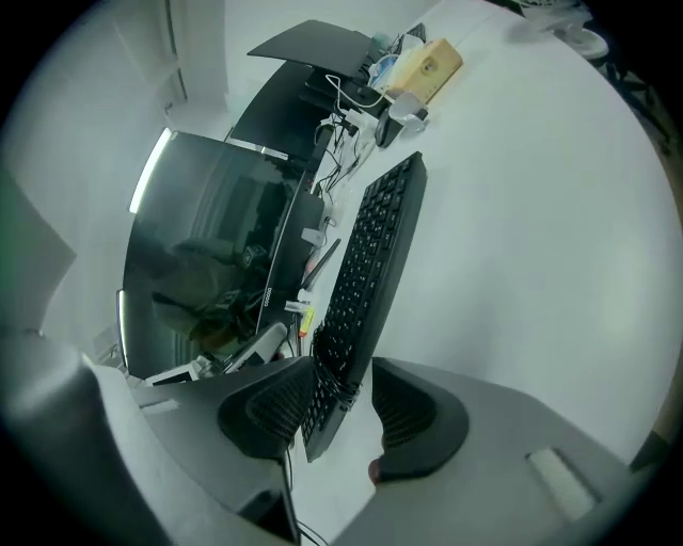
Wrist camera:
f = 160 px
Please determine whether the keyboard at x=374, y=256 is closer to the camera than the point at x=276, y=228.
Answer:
Yes.
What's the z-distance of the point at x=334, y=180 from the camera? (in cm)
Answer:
51.2 cm.
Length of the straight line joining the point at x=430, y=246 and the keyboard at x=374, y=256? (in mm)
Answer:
59 mm.
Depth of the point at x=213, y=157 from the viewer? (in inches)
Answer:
9.9 in.
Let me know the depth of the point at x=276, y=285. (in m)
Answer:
0.414 m.
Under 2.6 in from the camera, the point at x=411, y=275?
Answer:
No.
